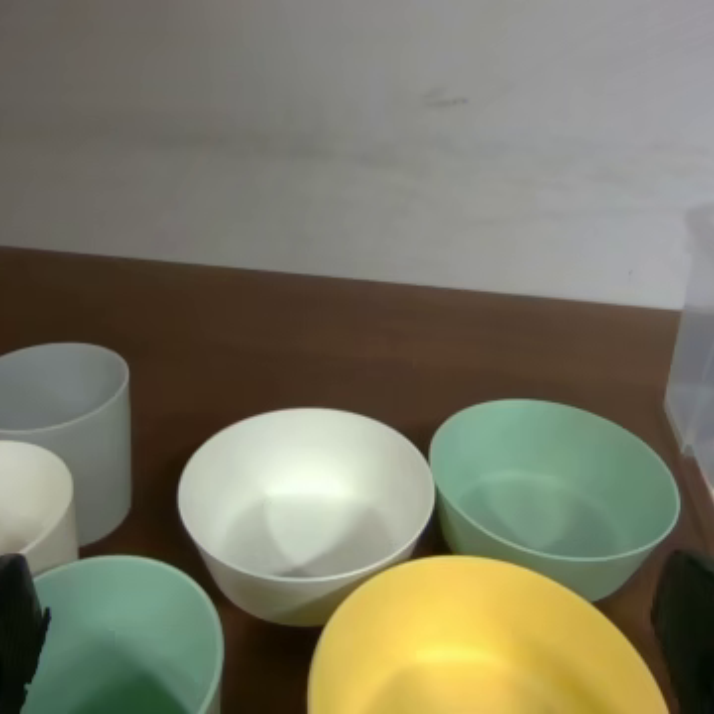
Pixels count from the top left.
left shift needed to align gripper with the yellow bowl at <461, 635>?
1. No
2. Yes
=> 1. No
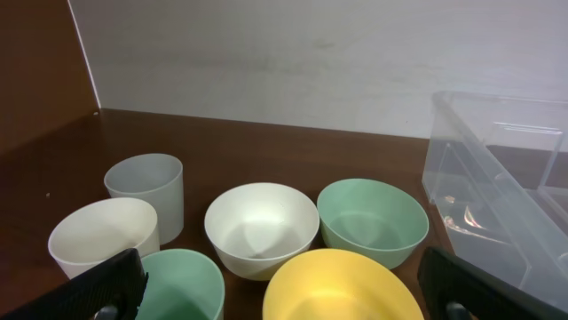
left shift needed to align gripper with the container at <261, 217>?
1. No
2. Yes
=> 2. Yes
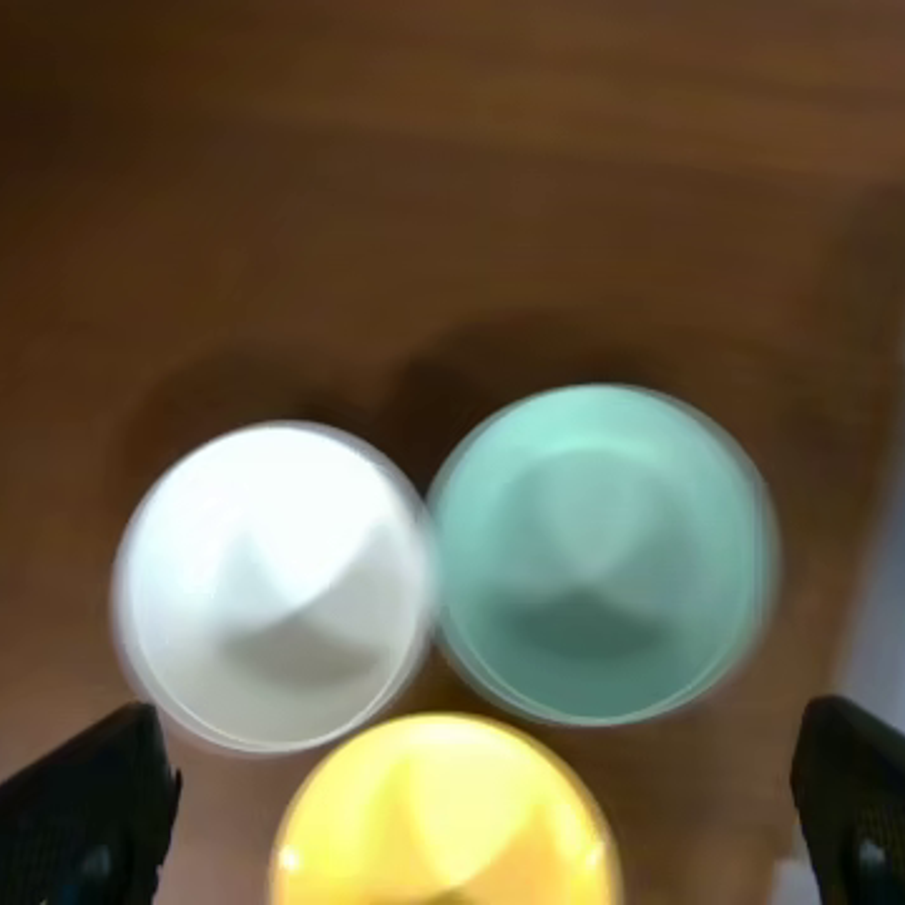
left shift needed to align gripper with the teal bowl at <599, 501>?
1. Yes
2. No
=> 2. No
